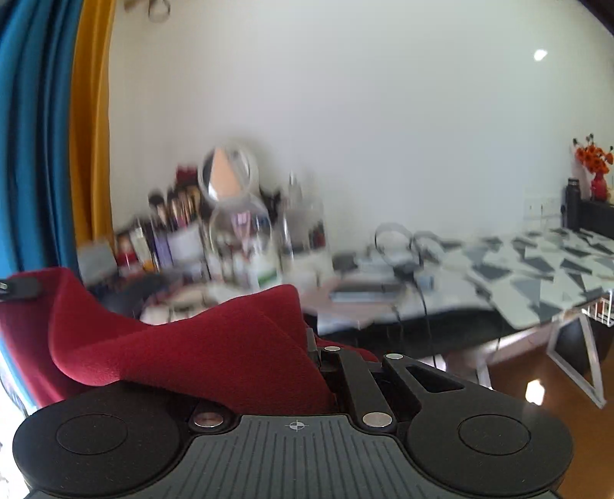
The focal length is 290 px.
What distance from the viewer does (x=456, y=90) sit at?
78.4 centimetres

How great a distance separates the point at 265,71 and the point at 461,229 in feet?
2.98

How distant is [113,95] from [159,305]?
37.50 inches

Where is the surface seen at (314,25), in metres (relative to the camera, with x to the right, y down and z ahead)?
(0.073, -0.881, 0.759)

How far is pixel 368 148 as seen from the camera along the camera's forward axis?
88.6 centimetres

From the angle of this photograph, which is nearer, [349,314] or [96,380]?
[96,380]

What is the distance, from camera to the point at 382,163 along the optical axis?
896 mm

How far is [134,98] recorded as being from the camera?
2.839 feet

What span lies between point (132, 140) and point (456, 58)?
130.1 centimetres

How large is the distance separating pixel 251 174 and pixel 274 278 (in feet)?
1.07

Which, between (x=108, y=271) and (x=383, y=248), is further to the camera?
(x=383, y=248)

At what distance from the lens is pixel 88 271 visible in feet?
2.09

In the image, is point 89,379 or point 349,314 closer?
point 89,379

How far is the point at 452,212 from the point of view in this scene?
0.92 m

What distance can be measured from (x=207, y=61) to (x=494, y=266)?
1.19 metres

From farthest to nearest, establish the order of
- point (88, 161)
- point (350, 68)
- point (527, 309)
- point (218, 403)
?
point (350, 68)
point (88, 161)
point (527, 309)
point (218, 403)

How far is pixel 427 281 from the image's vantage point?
0.59 m

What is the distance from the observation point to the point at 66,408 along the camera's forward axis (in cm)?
4.7

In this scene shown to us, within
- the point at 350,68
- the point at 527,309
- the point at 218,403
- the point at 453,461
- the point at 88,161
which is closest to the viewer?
the point at 453,461

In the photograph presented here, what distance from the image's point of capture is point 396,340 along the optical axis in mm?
483

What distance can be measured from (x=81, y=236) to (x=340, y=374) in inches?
33.36

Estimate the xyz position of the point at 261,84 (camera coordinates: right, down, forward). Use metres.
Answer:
(-0.113, -0.636, 0.841)

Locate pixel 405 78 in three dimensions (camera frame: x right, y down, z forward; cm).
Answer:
(39.1, -67.0, 79.5)
